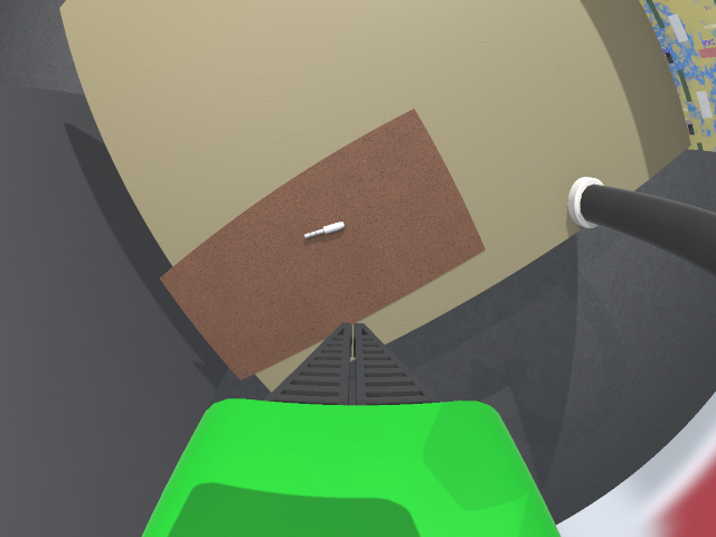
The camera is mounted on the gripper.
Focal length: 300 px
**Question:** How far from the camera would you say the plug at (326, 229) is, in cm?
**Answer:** The depth is 42.4 centimetres.

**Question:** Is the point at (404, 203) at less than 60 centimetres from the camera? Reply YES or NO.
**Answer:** YES

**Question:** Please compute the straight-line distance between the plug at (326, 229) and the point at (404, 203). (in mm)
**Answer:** It's about 118 millimetres.

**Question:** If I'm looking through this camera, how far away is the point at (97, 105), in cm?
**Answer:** Roughly 34.5 centimetres from the viewpoint.

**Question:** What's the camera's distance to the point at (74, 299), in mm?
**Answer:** Roughly 423 millimetres from the viewpoint.

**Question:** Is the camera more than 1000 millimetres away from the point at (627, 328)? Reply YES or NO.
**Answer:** YES

